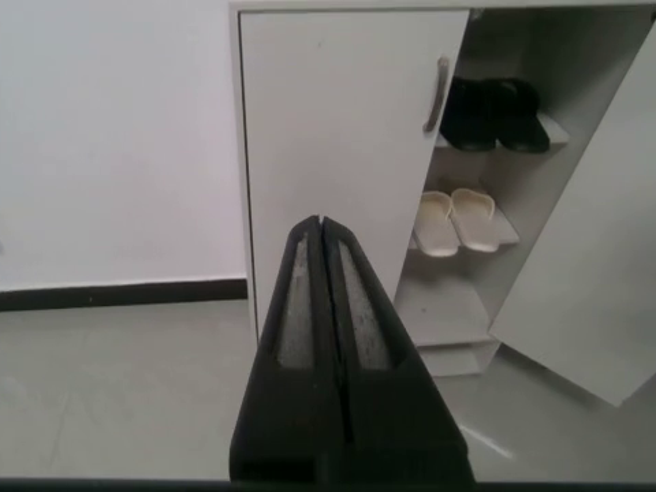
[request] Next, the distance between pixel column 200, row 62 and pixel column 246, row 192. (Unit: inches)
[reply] about 12 inches
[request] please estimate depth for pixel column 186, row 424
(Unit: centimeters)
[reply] about 88 centimeters
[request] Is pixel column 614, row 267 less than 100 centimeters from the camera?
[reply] yes
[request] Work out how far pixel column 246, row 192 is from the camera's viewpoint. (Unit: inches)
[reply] about 22 inches
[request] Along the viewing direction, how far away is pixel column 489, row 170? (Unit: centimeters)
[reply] about 94 centimeters
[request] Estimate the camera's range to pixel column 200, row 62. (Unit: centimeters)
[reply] about 72 centimeters
